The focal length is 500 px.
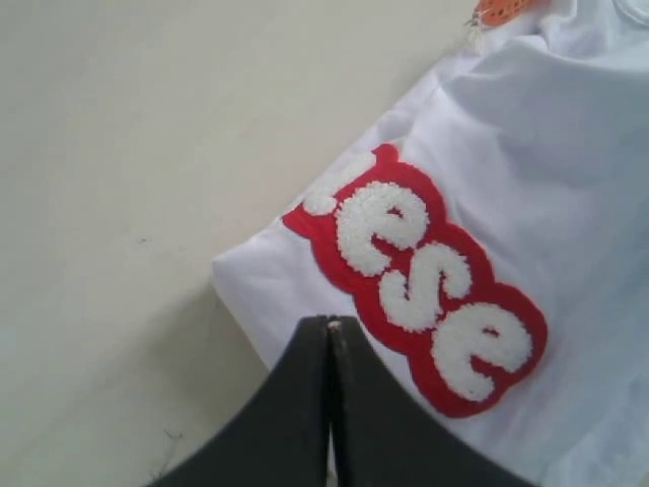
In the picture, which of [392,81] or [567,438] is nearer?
[567,438]

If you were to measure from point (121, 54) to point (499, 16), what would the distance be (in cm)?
24.0

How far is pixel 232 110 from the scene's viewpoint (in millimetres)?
311

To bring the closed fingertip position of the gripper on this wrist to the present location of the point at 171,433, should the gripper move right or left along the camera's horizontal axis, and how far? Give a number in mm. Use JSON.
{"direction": "left", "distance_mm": 81}

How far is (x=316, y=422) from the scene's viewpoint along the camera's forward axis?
0.075m

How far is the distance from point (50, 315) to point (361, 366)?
10.15 inches

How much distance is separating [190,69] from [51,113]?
0.093 m

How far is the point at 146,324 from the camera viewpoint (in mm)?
281

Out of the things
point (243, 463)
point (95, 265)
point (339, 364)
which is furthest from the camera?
point (95, 265)

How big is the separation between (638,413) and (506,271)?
0.085 m

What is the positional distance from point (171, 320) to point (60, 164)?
124 mm

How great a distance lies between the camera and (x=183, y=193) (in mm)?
300

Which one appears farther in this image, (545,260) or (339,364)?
(545,260)

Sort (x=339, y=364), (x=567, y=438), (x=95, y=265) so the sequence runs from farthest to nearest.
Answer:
1. (x=95, y=265)
2. (x=567, y=438)
3. (x=339, y=364)

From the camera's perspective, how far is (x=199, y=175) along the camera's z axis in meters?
0.302

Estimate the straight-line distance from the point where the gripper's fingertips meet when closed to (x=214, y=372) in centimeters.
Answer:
17.0

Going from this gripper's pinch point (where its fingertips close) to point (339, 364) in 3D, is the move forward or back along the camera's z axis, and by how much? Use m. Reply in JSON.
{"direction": "back", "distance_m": 0.027}

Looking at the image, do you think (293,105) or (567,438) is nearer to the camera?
(567,438)

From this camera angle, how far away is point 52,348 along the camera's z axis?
0.283 metres

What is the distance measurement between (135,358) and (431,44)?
0.829ft

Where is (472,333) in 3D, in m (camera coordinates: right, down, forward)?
(0.073, 0.054, 0.243)

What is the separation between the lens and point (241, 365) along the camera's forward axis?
27.0 centimetres

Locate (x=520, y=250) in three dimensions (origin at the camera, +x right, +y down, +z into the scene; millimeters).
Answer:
(101, 15, 257)

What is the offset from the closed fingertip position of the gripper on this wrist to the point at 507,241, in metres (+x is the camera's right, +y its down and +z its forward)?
(0.093, -0.021, 0.138)

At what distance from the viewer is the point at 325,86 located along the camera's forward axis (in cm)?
30.9

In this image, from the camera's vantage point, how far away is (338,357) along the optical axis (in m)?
0.095

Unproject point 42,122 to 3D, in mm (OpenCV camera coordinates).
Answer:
(-179, -63, 322)
